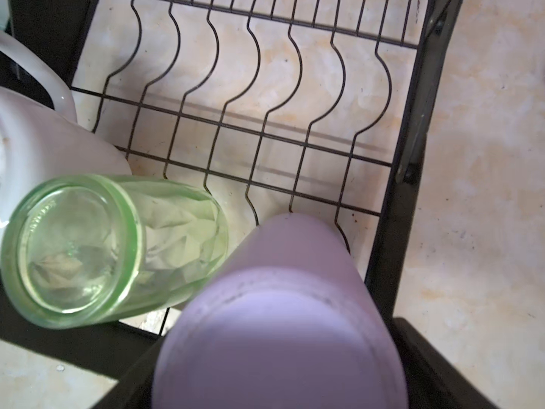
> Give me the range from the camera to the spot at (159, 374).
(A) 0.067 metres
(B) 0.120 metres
A
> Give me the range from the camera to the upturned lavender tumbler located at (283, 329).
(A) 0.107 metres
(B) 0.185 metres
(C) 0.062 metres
C
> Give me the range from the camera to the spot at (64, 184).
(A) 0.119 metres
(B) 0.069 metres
A
